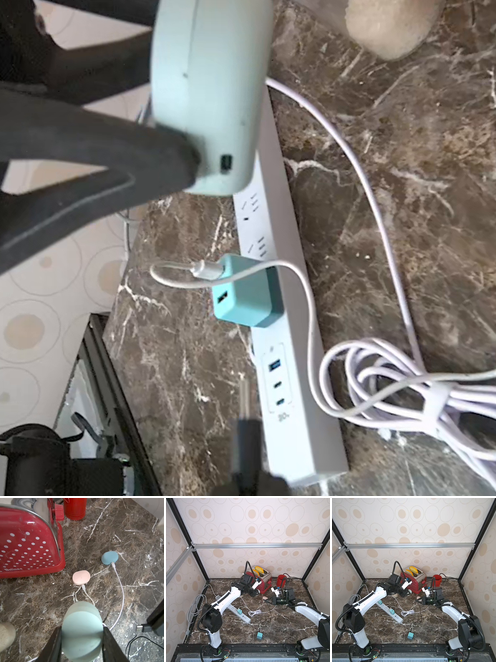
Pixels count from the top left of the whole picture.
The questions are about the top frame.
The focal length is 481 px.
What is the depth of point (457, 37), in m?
0.311
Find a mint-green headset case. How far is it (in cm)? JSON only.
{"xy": [218, 43], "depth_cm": 10.4}
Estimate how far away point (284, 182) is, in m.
0.421
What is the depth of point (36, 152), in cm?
10.6
